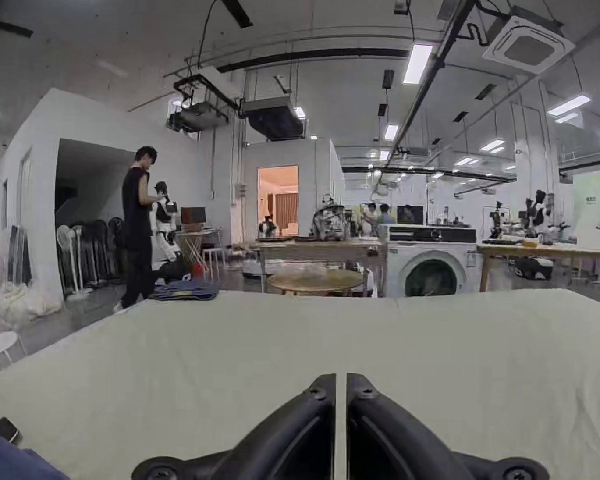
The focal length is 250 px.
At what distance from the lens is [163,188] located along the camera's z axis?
3.42 metres

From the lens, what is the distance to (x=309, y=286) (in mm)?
1682

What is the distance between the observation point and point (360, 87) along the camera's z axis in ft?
22.63

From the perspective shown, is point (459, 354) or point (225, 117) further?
point (225, 117)

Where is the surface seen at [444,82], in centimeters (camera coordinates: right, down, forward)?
(399.0, -482.7, 561.7)

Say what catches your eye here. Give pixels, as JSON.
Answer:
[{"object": "person", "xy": [138, 224]}]

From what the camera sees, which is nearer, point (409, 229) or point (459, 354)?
point (459, 354)

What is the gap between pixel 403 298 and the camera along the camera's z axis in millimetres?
896

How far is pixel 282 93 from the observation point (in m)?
7.43

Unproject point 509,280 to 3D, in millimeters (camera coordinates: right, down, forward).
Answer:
(3664, 641, 3285)

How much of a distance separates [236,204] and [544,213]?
663.7 centimetres

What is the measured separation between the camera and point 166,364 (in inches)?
18.27

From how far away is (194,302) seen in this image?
2.876 feet

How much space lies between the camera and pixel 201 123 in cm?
549.4

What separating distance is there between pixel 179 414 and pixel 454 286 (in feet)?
5.12

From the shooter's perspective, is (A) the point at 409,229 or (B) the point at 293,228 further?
(B) the point at 293,228

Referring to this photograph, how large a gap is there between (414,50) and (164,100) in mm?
5511

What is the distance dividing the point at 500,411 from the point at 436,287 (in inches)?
49.67
